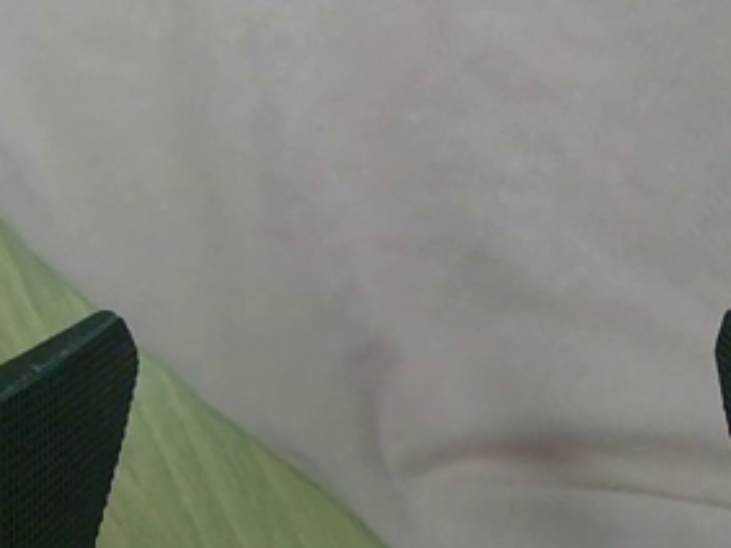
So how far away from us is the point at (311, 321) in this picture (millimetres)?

about 275 mm

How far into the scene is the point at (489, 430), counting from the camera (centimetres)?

about 26.4 cm

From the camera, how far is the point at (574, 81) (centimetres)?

about 27.2 cm

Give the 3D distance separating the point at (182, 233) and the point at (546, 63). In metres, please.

about 0.111 m

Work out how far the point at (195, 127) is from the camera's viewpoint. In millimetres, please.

about 288 mm

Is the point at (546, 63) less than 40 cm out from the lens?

yes

